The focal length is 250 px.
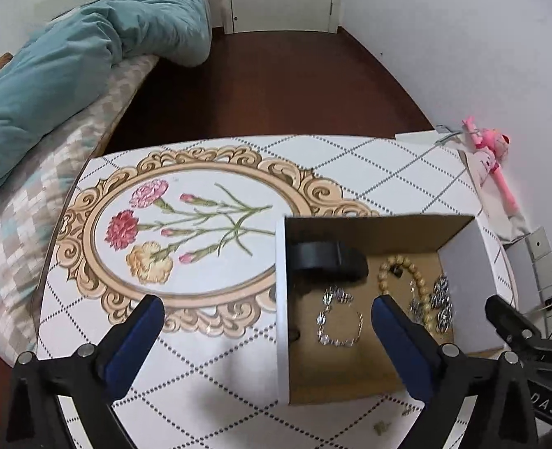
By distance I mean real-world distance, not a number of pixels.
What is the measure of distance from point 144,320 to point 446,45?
3.931 feet

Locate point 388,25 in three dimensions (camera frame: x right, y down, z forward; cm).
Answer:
(64.9, -111.1, 98.2)

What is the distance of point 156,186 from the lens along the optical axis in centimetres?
26.8

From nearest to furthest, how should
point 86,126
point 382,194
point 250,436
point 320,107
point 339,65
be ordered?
point 250,436
point 382,194
point 86,126
point 320,107
point 339,65

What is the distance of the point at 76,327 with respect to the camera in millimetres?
182

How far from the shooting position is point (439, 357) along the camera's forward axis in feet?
0.206

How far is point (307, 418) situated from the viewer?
0.160 metres

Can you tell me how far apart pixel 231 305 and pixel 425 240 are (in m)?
0.185

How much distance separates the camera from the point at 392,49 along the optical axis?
105.1 centimetres

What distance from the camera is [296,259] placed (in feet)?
0.571

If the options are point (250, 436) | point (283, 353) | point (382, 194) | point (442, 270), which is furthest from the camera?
point (382, 194)

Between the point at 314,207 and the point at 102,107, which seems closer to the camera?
the point at 314,207

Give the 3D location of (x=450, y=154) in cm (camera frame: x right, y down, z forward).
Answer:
(26.9, -10.6, 31.1)

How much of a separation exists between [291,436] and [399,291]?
16.1 centimetres

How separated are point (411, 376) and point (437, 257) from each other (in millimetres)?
202

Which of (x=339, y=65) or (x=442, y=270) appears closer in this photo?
(x=442, y=270)

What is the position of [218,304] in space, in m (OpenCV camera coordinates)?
(-0.050, 0.069, 0.207)

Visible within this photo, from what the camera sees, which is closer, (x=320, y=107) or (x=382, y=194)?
(x=382, y=194)

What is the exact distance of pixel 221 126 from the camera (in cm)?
98.2

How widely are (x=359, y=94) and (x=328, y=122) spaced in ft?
1.127

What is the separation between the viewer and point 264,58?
4.342ft

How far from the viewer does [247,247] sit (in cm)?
23.4

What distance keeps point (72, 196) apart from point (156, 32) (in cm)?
50.9
